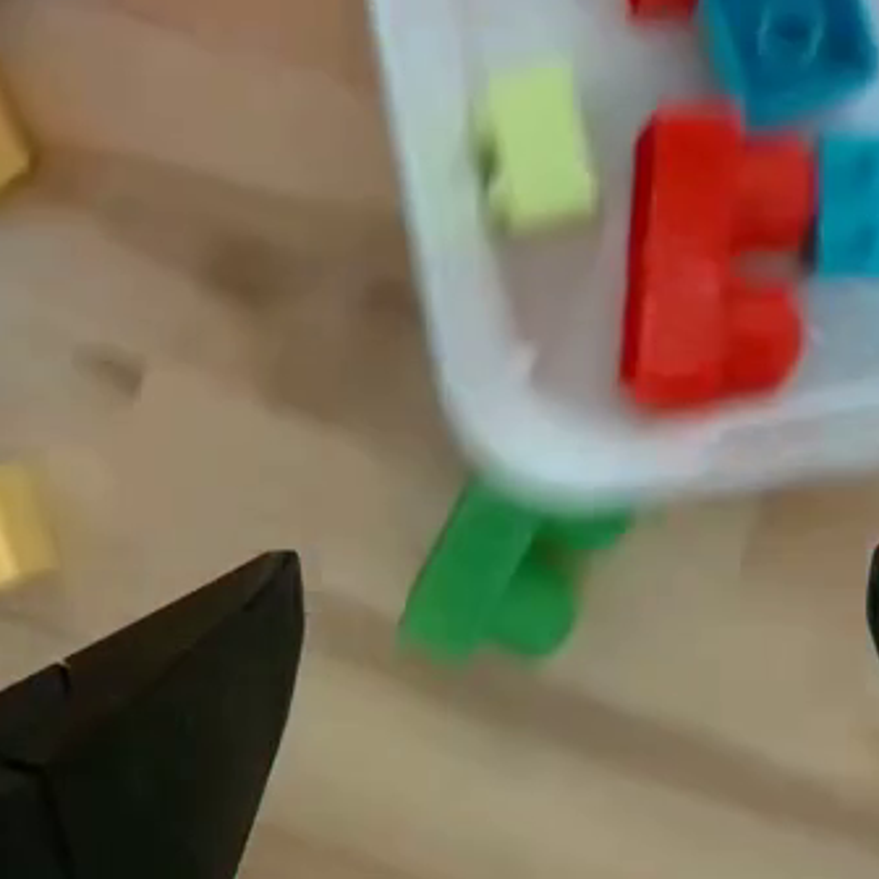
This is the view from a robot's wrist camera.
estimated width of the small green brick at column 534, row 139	23mm
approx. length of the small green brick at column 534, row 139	33mm
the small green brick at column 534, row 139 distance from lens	185mm
